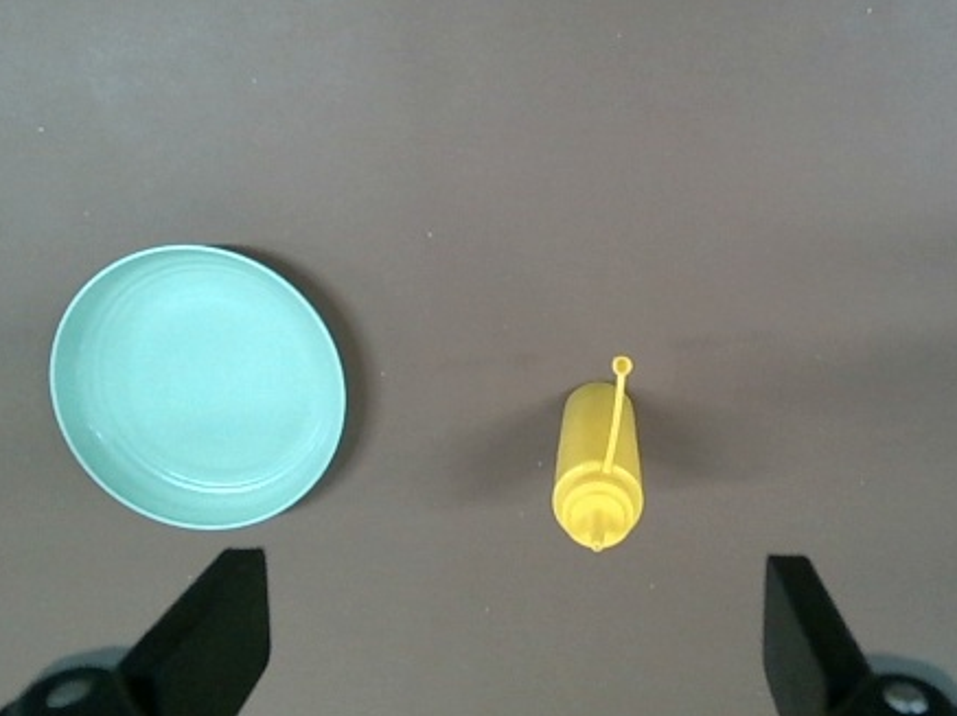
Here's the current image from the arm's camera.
The true width of the round mint-green plate seen at (195, 379) is 7.8 inches.
The vector from the round mint-green plate seen at (195, 379) to the yellow squeeze bottle seen at (601, 467) has a length of 12.3 inches.
Between the round mint-green plate seen at (195, 379) and the yellow squeeze bottle seen at (601, 467), the more distant from the lens is the round mint-green plate.
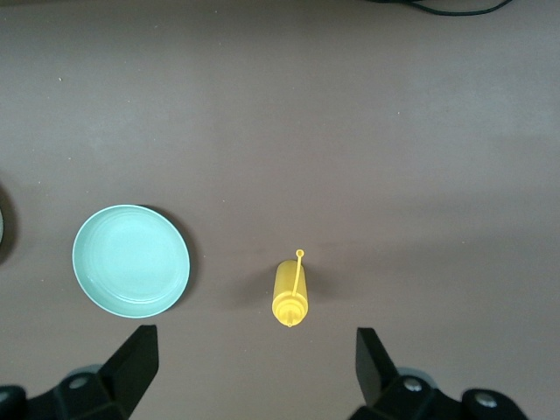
The vector from the round mint-green plate seen at (131, 262) to the yellow squeeze bottle seen at (290, 306) has a length of 12.2 inches.
Between the yellow squeeze bottle seen at (290, 306) and the round mint-green plate seen at (131, 262), the more distant from the lens is the round mint-green plate.
